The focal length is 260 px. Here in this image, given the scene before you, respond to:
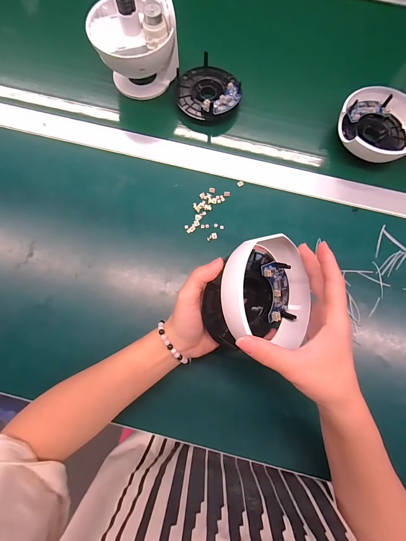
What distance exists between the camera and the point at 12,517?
180mm

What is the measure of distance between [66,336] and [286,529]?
288 millimetres

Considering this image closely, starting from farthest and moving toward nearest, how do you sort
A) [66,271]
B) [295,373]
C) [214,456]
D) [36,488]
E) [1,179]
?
[1,179], [66,271], [214,456], [36,488], [295,373]

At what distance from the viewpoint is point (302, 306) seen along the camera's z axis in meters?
0.274

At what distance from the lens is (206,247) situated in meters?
0.349

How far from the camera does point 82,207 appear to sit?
368mm

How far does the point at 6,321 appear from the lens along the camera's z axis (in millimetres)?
319

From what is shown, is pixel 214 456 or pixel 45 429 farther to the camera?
pixel 214 456

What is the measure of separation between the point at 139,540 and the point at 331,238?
36.9 cm

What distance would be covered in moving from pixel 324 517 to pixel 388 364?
0.184 metres

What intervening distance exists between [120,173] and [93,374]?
0.275 meters

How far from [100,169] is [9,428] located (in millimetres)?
329

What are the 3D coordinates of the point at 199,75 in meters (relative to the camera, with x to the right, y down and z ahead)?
(-0.005, -0.313, 0.411)

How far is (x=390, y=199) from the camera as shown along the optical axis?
40.4 cm

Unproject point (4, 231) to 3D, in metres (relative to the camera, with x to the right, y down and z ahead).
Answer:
(-0.269, -0.052, 0.347)

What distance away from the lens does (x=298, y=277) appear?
277mm

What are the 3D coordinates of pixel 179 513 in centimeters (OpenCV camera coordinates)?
(-1.8, 18.9, 19.9)

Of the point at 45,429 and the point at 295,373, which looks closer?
the point at 295,373

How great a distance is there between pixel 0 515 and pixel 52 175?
1.246 feet

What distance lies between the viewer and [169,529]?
0.184 metres

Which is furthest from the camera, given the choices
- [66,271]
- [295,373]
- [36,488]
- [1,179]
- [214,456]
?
[1,179]

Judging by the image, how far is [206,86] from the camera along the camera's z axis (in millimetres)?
407
